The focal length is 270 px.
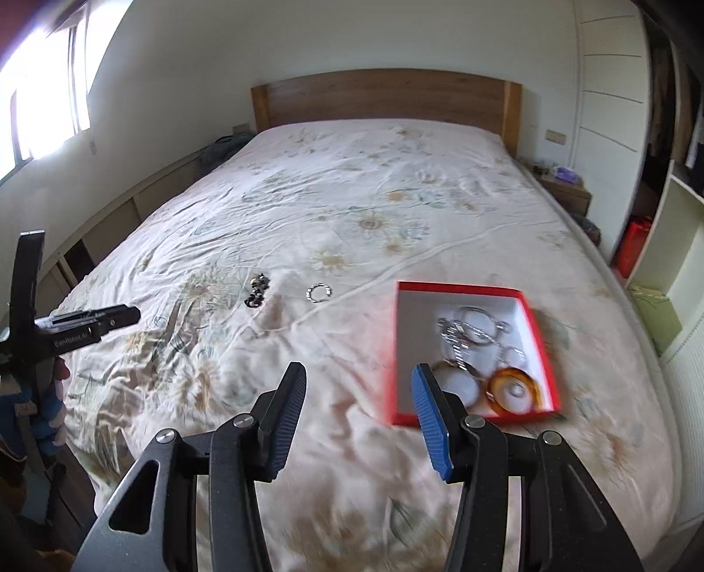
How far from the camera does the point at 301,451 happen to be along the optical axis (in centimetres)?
25.5

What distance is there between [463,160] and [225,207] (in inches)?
39.48

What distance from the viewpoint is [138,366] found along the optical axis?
31.6 centimetres

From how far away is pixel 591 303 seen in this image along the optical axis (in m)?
0.366

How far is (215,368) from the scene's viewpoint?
335 mm

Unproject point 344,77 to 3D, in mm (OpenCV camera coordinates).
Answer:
(-92, -1453, 1330)

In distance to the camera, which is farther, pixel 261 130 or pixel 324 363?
pixel 261 130

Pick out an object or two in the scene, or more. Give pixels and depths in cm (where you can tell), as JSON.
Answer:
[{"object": "silver ring-shaped bracelet", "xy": [319, 293]}, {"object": "wooden headboard", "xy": [383, 95], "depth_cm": 137.2}, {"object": "dark beaded bracelet", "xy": [256, 291]}, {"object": "low ledge", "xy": [145, 198], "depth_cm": 127.6}, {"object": "red box", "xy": [469, 352], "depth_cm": 34.4}, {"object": "nightstand", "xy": [566, 192], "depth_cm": 122.3}]

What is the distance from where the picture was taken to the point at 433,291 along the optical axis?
396 mm

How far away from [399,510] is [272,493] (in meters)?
0.126

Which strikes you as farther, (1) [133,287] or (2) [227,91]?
(2) [227,91]

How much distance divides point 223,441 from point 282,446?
0.73 inches

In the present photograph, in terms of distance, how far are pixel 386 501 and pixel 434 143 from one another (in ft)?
4.637

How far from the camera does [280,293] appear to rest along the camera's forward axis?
17.81 inches

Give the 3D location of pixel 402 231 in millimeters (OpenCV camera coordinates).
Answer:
(94, -148, 566)

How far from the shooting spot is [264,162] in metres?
1.187

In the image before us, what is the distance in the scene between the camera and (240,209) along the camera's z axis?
71.4 cm

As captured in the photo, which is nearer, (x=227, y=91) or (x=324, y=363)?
(x=324, y=363)
